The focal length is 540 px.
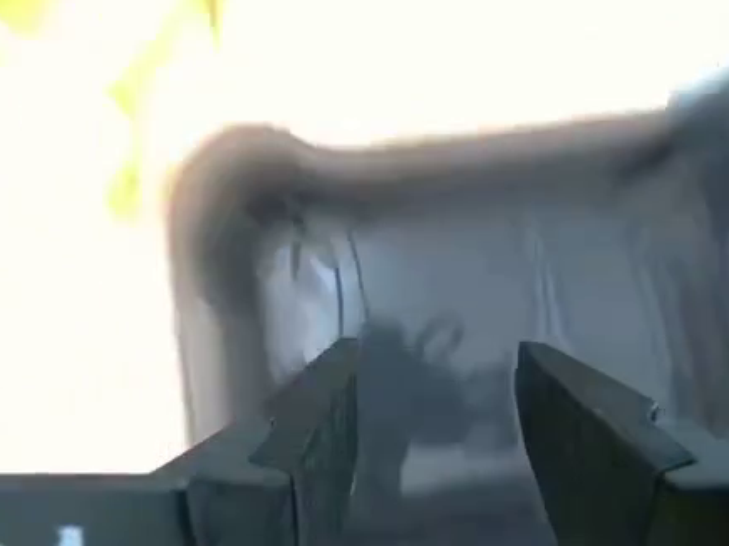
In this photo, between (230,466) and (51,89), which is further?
(51,89)

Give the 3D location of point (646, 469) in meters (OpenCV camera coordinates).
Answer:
(0.033, 0.023, 0.061)

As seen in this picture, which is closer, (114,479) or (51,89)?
(114,479)

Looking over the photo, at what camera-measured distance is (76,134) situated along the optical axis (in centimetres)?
43.0

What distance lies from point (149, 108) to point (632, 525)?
0.450 meters

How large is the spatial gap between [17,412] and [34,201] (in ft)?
0.507

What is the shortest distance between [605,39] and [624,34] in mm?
14

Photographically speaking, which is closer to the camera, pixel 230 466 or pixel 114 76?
pixel 230 466

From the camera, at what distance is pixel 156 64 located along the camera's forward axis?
1.445 ft

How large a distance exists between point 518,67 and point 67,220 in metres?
0.345

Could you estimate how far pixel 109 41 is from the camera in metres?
0.444

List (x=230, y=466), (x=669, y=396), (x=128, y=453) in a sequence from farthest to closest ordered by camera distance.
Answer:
(x=128, y=453), (x=669, y=396), (x=230, y=466)

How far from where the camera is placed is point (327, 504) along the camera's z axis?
0.074 meters

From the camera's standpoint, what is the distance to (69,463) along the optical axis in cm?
38.6

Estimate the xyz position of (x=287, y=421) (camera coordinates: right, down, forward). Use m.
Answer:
(-0.010, 0.019, 0.070)

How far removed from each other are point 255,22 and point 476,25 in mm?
177

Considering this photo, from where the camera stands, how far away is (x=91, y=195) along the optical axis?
1.382ft

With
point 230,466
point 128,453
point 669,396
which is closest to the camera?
point 230,466

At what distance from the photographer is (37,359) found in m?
0.398

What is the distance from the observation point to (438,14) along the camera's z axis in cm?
36.1

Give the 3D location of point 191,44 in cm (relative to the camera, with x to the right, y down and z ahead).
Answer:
(-13.9, -18.5, 44.3)

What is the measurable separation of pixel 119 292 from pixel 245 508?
0.402 metres

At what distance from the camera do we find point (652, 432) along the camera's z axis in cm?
6.6
